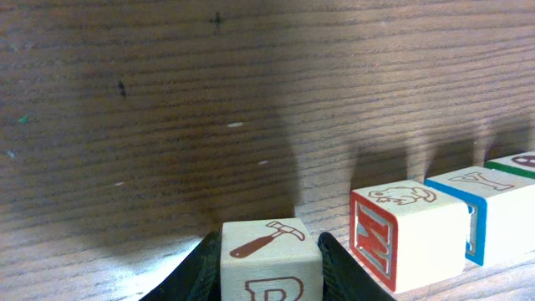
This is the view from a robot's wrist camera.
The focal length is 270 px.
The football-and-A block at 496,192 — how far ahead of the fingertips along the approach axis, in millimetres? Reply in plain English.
Depth-wise, along the approach, the football-and-A block at 496,192 lies in front of the fingers by 13 mm.
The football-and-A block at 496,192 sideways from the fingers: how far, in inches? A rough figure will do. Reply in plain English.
The horizontal offset in the image from the tool tip to the football-and-A block at 496,192 is 3 in right.
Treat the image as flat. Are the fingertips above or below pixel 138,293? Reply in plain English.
In the image, the fingertips are above pixel 138,293.
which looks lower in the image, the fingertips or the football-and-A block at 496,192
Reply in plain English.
The fingertips are lower in the image.
